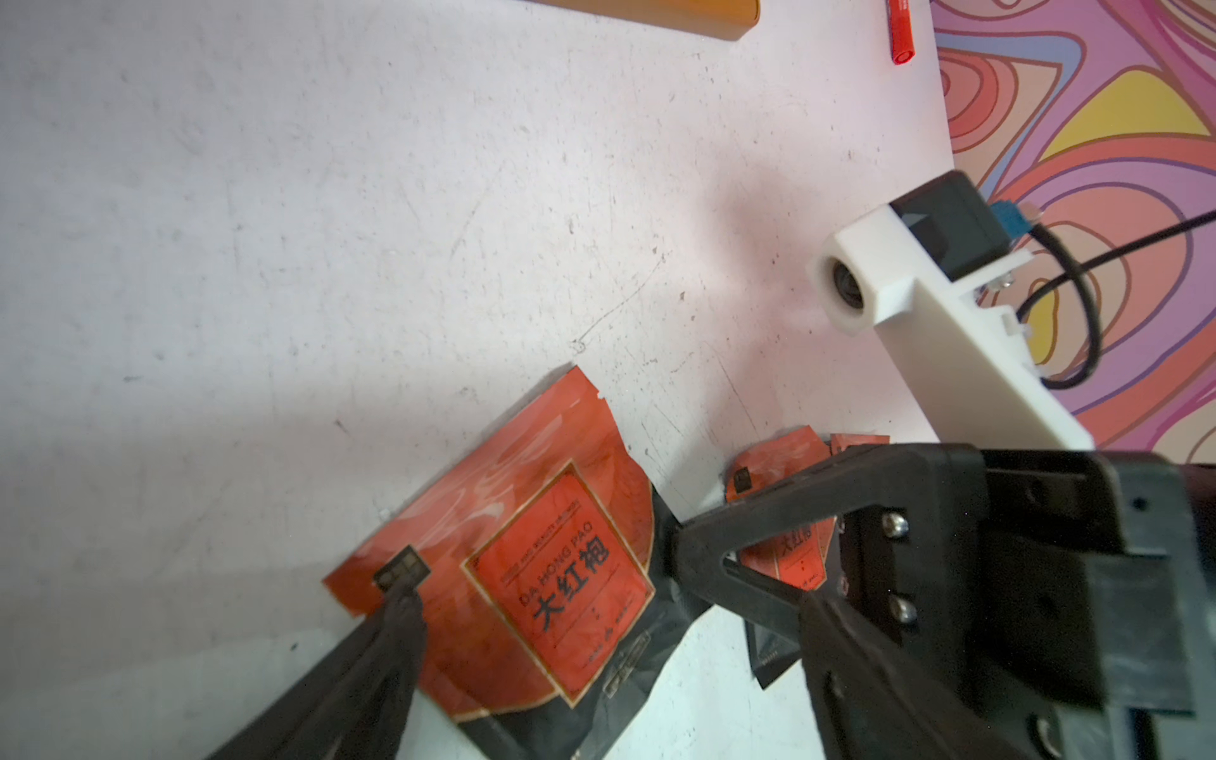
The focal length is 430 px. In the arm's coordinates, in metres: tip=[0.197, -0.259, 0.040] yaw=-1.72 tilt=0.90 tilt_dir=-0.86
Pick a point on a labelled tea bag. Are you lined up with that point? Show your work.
Labelled tea bag: at (560, 593)
Spot straight below the gripper: (551, 586)
Error right in the picture ≈ 0.003 m
Error up in the picture ≈ -0.003 m
Picture right, in the arm's axes = (cos(yaw), sin(yaw)) = (cos(-1.72), sin(-1.72)) = (-0.149, -0.989)
Picture up, in the arm's axes = (-sin(yaw), cos(yaw)) = (0.989, -0.149)
Move = error right × picture right + error up × picture up = 0.003 × (-0.149, -0.989) + (-0.003) × (0.989, -0.149) = (-0.003, -0.003) m
New position = tip + move = (0.197, -0.259) + (-0.003, -0.003) = (0.194, -0.262) m
Length of the move = √((-0.003)² + (-0.003)²) = 0.004 m
Lined up (within 0.02 m)? 0.004 < 0.02, so yes
